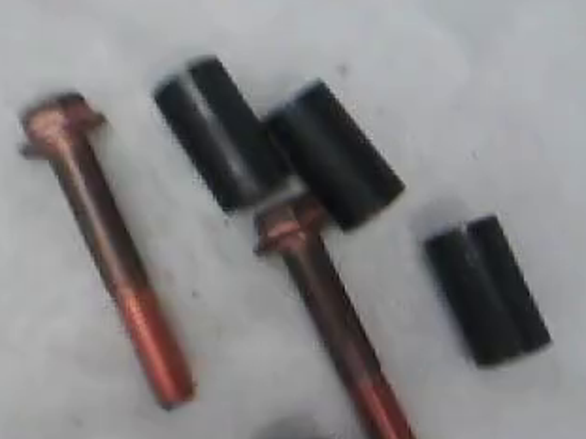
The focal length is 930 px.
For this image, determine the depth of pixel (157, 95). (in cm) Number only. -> 21.8
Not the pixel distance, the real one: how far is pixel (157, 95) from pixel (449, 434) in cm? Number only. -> 10.7
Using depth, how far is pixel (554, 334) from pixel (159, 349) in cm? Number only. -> 10.3
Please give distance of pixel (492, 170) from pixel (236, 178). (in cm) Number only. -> 7.1
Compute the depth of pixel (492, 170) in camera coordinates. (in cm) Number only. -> 24.8
